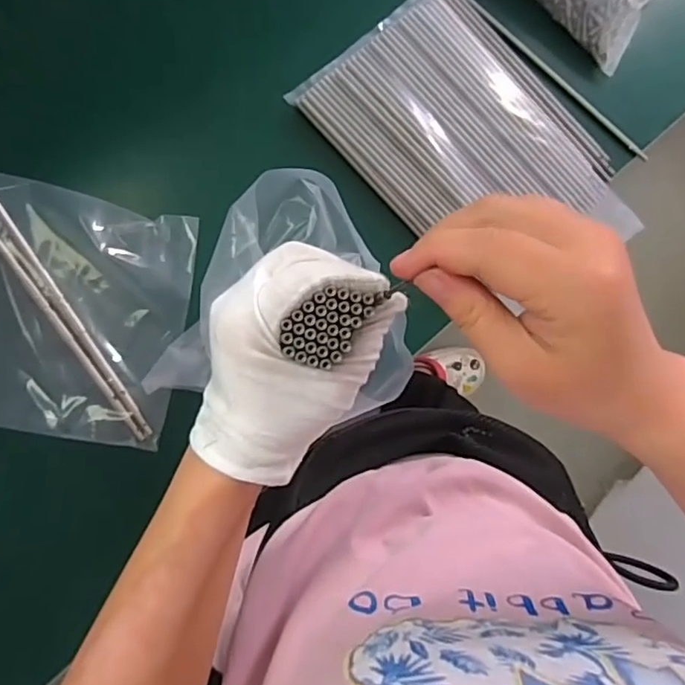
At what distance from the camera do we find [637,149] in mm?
568

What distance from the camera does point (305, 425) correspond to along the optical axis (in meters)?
0.278

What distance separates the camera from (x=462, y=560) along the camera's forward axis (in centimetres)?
34.4

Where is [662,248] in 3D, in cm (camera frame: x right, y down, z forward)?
(96.4, -29.3, 174.9)

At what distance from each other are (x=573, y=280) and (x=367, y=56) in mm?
396

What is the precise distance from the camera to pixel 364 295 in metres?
0.270

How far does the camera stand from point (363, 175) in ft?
1.694

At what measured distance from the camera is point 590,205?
0.548 meters

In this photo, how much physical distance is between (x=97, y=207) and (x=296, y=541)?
1.025 feet

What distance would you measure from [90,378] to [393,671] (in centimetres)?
34.7

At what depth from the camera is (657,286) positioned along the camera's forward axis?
5.881 feet

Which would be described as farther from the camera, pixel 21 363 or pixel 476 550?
pixel 21 363

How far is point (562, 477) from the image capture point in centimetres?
48.2

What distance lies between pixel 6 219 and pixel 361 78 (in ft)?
1.092

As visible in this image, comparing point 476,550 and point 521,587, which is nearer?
point 521,587

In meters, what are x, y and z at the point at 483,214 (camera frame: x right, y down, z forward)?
(0.055, -0.051, 0.222)

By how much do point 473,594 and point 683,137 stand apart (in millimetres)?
1693

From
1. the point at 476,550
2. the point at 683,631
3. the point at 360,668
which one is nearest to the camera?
the point at 360,668

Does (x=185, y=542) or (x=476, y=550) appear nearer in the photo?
(x=185, y=542)

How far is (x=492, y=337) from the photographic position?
8.95 inches

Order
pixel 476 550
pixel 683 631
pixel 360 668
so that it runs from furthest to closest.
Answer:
pixel 683 631 → pixel 476 550 → pixel 360 668

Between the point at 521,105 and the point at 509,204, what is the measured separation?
0.380 m

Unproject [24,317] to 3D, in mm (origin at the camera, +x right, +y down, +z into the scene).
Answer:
(-262, -23, 468)
